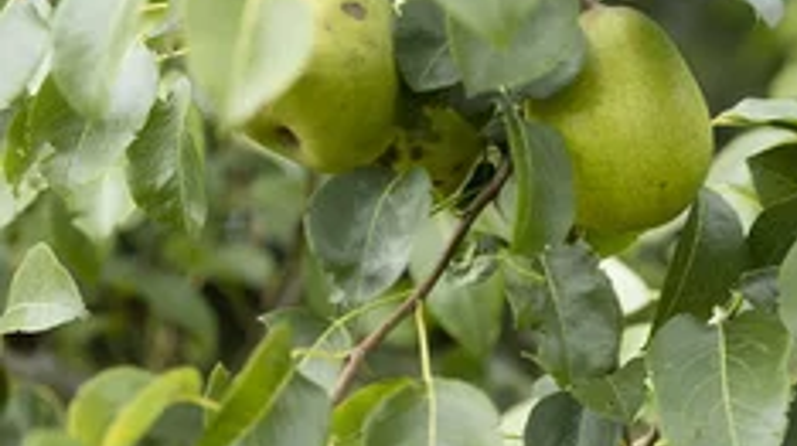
* **object width the pear fruit @ (x=631, y=127):** 6.4 cm.
* **gripper opening for the brown branch @ (x=420, y=287):** 0.4 cm.
* **camera depth of the brown branch @ (x=420, y=287):** 87.9 cm.
* **depth to the pear fruit @ (x=631, y=127):** 91.3 cm.
